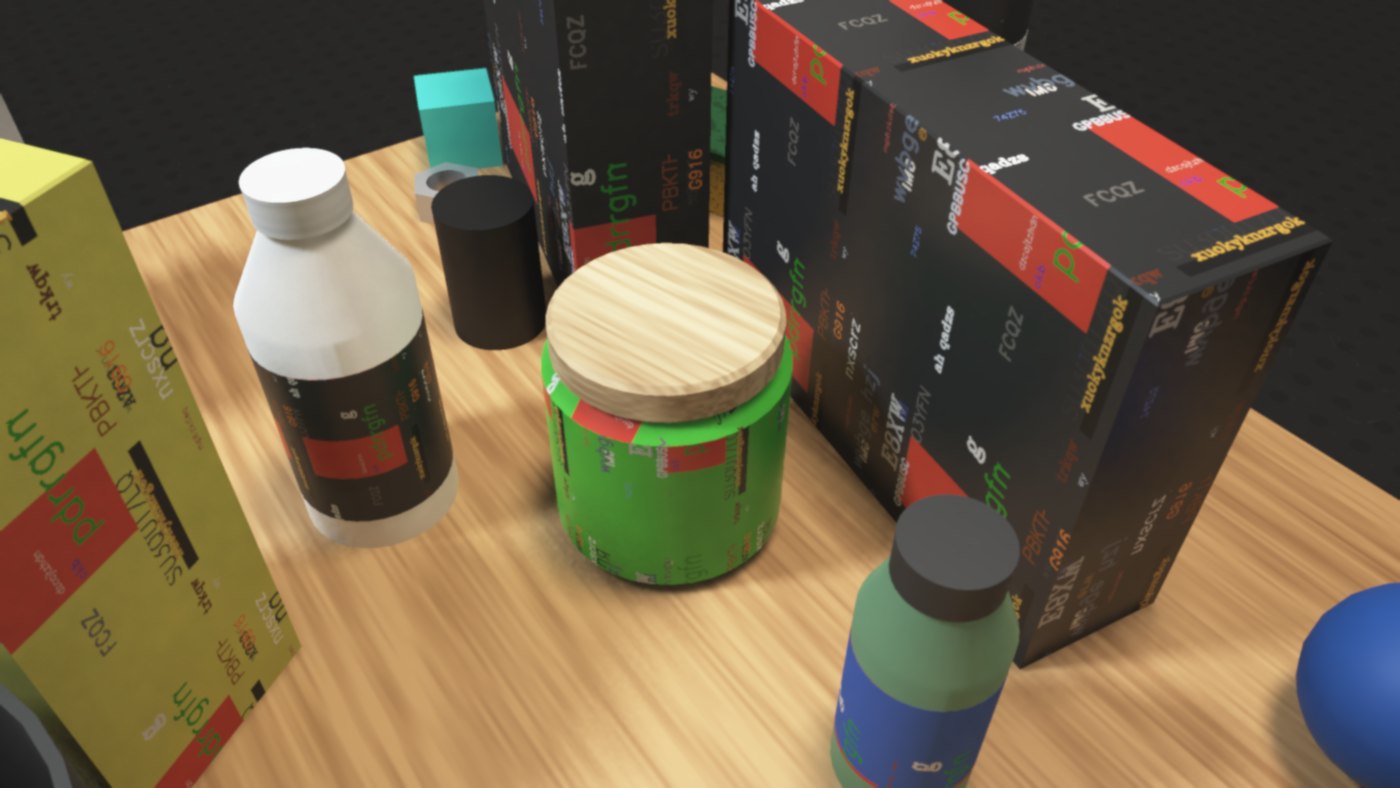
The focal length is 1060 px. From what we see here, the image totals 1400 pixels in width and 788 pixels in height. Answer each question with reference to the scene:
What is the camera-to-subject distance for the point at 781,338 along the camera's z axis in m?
0.334

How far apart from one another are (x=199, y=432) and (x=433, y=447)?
4.04 inches

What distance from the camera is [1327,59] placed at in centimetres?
219.6

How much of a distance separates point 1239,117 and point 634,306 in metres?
2.030

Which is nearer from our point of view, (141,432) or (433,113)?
(141,432)

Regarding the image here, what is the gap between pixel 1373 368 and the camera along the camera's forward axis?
148.8 centimetres

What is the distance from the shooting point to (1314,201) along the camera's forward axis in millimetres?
1801

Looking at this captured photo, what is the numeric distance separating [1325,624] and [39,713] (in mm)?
356

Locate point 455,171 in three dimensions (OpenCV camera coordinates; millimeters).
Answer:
(-127, -115, 551)

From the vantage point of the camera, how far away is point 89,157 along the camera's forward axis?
187.9cm

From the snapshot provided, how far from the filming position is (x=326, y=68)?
2136 mm

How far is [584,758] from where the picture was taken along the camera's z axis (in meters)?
0.330

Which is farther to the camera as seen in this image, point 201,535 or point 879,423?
point 879,423

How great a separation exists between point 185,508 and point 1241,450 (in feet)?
1.264

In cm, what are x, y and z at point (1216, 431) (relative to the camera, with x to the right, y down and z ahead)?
(15.0, 1.1, 30.9)

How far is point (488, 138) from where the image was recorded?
574 mm
